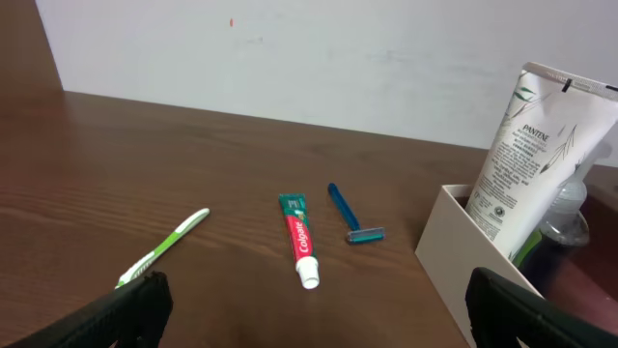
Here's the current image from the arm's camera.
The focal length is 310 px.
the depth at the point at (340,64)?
55.4 centimetres
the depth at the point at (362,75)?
56.1 centimetres
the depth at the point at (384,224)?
38.7 centimetres
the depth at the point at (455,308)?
28.1 centimetres
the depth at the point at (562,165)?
21.3 centimetres
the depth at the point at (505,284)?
8.0 centimetres
